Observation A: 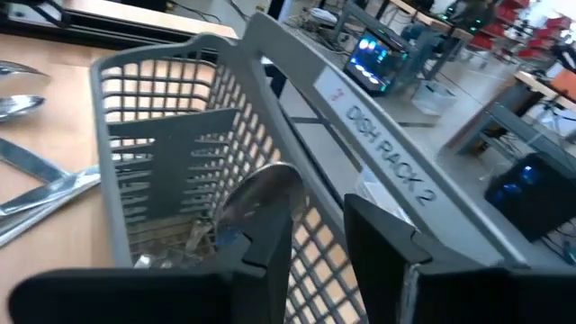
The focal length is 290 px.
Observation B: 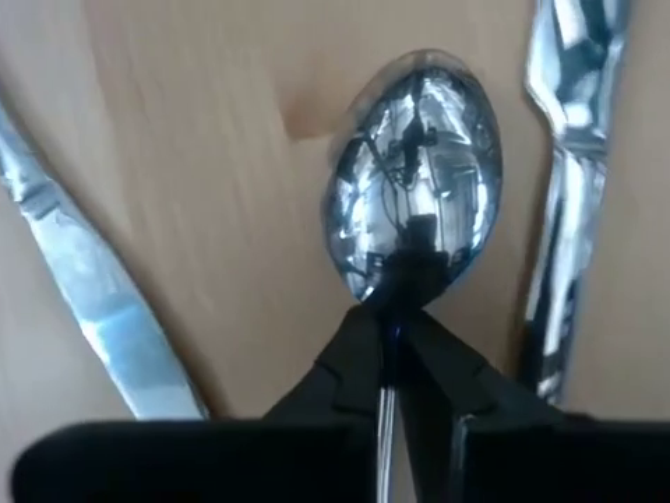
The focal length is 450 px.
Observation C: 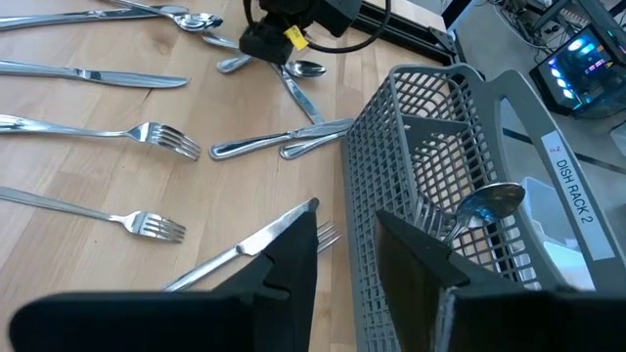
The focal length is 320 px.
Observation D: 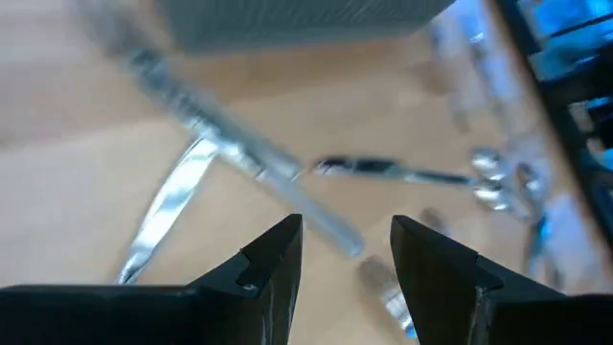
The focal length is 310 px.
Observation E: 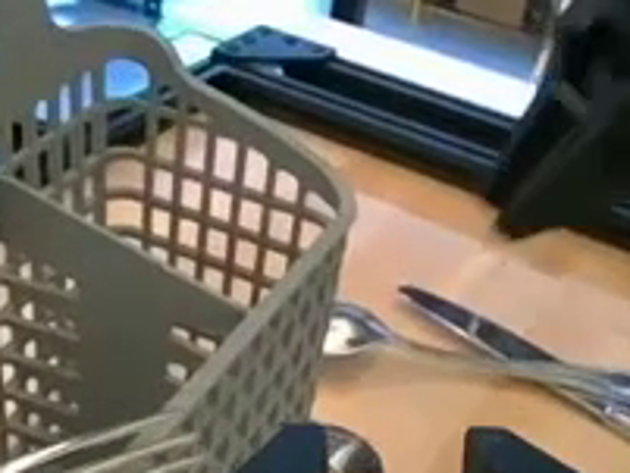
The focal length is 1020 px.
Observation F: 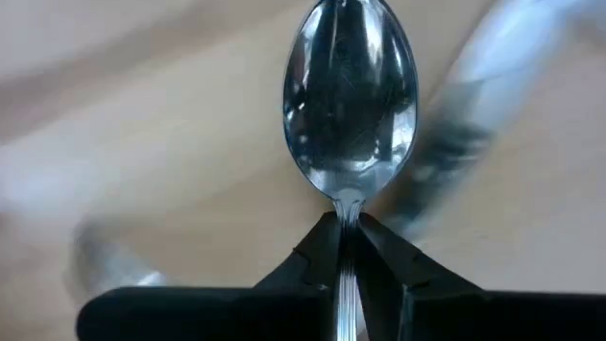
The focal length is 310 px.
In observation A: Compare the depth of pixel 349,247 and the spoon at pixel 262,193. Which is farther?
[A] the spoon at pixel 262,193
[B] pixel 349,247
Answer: A
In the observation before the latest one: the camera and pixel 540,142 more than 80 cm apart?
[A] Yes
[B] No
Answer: B
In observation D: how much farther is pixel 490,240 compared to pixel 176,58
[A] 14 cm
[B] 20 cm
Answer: A
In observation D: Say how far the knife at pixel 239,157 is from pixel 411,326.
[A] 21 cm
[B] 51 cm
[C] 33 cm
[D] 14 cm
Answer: A
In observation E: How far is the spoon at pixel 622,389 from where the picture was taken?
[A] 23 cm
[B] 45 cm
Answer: B
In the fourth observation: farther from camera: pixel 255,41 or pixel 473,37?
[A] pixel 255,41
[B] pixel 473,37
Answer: B
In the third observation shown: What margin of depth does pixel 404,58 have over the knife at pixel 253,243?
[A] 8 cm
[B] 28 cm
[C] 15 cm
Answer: B
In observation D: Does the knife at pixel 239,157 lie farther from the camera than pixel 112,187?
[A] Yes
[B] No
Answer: A
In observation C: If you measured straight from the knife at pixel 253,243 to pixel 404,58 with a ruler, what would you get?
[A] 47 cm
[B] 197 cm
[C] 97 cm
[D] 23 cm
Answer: A
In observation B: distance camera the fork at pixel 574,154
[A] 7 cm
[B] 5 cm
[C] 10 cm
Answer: C
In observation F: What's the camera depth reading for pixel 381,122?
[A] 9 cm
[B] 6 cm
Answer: A
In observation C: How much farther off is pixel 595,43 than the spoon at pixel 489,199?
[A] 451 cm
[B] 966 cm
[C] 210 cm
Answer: C
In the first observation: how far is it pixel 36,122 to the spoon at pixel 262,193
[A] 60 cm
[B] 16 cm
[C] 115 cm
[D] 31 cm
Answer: D
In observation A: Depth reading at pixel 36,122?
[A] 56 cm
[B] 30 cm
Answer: B
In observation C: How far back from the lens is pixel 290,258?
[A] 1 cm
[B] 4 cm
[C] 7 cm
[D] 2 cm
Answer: C
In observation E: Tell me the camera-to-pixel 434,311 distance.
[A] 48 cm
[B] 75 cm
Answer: A
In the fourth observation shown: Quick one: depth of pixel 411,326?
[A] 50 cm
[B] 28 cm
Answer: B
